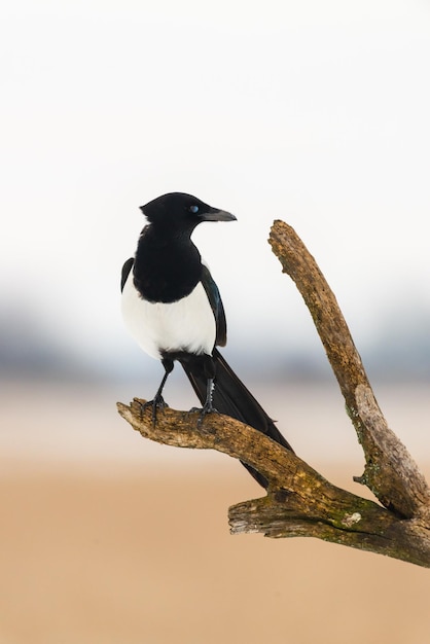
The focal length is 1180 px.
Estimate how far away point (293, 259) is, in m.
1.178
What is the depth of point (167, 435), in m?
1.200
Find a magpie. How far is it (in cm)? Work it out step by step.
Pixel: (185, 312)
Edge pixels: (148, 203), (265, 487)
Span in the image = √((265 - 148)² + (487 - 203)²) = 307 px
Physical span ≈ 32.0 cm
Distance = focal length × physical span / span in the image = 1180 × 32.0 / 307 = 123.0 cm
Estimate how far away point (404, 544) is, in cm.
112.1
